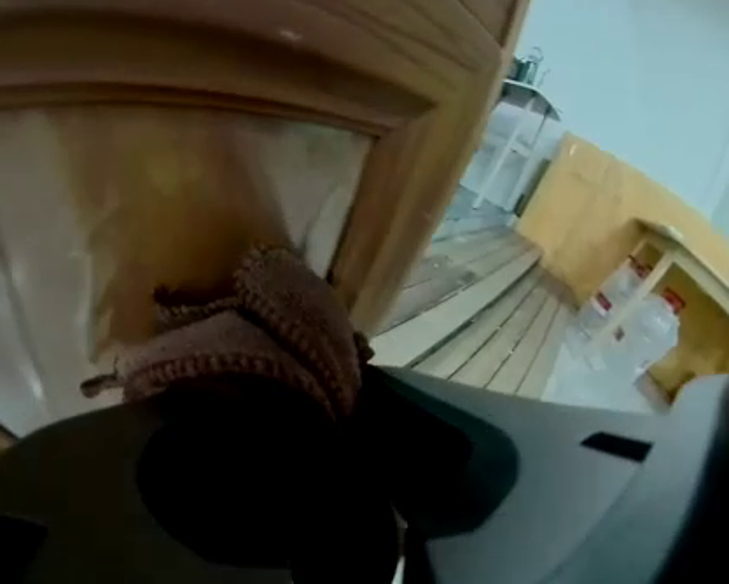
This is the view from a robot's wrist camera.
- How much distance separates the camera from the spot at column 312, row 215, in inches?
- 4 in
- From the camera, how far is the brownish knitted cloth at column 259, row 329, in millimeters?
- 80 mm
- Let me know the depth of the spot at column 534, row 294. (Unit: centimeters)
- 132 cm
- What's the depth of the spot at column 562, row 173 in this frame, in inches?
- 59 in
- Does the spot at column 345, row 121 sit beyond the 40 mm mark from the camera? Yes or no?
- yes
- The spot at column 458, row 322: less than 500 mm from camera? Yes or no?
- no
